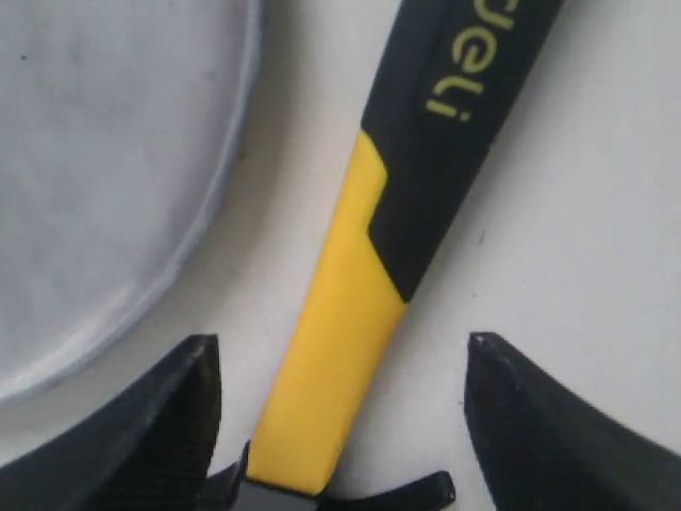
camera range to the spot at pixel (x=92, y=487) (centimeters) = 6.2
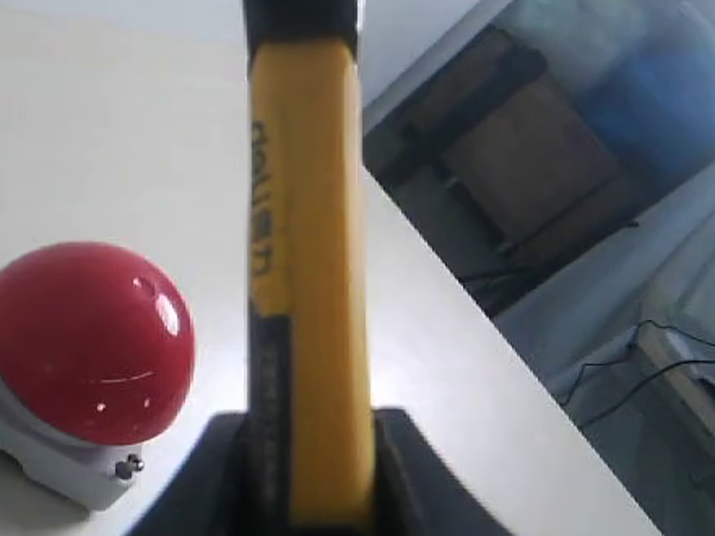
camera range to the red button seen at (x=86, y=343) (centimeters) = 27.9
